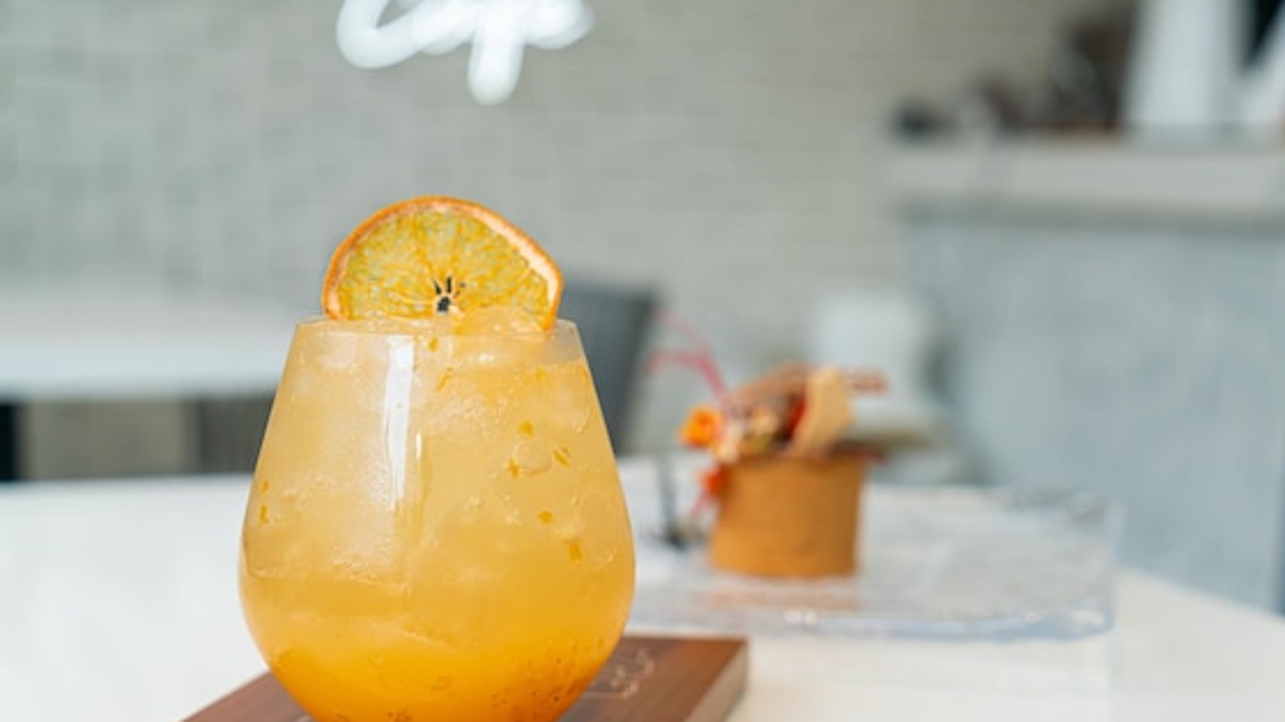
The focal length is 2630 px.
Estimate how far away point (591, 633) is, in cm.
67.5
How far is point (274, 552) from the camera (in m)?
0.658
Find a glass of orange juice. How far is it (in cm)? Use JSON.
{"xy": [437, 534], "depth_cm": 64.3}
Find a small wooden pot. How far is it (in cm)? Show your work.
Location: (789, 516)
Edges: (711, 536), (860, 495)
Apparent size = sqrt((860 - 711)**2 + (536 - 495)**2) = 155 px
Physical size ~ 5.5 cm
Depth = focal length * physical size / apparent size = 2630 * 5.5 / 155 = 93.3 cm
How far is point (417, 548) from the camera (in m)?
0.643
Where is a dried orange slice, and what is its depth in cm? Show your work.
Location: (440, 265)
Edges: (329, 265), (557, 267)
Apparent size = sqrt((557 - 329)**2 + (267 - 265)**2) = 228 px
Physical size ~ 5.7 cm
Depth = focal length * physical size / apparent size = 2630 * 5.7 / 228 = 65.8 cm
